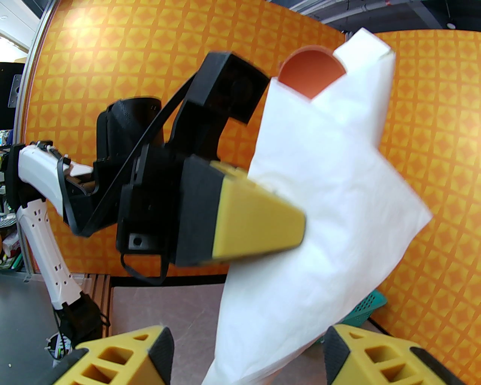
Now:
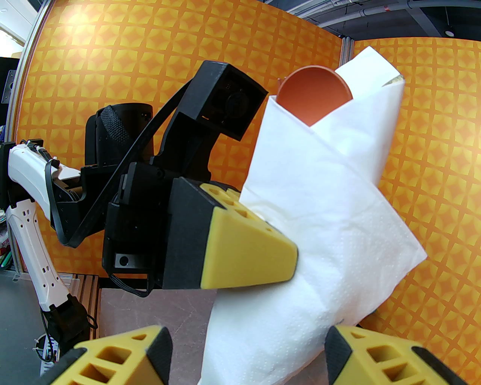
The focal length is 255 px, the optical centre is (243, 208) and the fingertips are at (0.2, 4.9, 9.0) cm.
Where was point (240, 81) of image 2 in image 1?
[243, 69]
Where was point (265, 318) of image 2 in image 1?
[277, 284]
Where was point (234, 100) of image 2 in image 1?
[239, 85]
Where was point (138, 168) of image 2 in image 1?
[150, 151]
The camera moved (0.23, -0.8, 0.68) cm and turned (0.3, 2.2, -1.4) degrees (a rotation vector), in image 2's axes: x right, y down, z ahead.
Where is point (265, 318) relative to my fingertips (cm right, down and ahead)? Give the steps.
In image 1: (277, 284)
Lens distortion: too large to triangulate
Depth ≈ 9.6 cm
Right of the camera ≈ 0.9 cm
Down from the camera ≈ 4.5 cm
From the fingertips = (right, down, depth) - fingertips = (0.9, 4.5, 9.6) - (0.2, 4.9, 9.0) = (0.7, -0.4, 0.6) cm
Would the fingertips close on that exact spot? maybe
